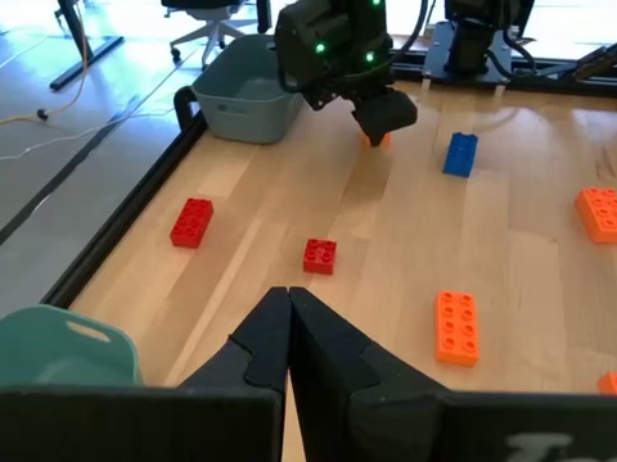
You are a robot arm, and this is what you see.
is the red block at (198, 209) left or right of the teal bin at (46, 347) in this picture? Answer in JSON.
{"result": "right"}
To drag the red block at (198, 209) across to the teal bin at (46, 347), does it go up or down in the image? Answer in JSON.
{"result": "down"}
Does forward motion of 30 centimetres put the gripper's fingertips on the near side of the point level with the red block at (198, 209)? Answer in JSON.
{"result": true}
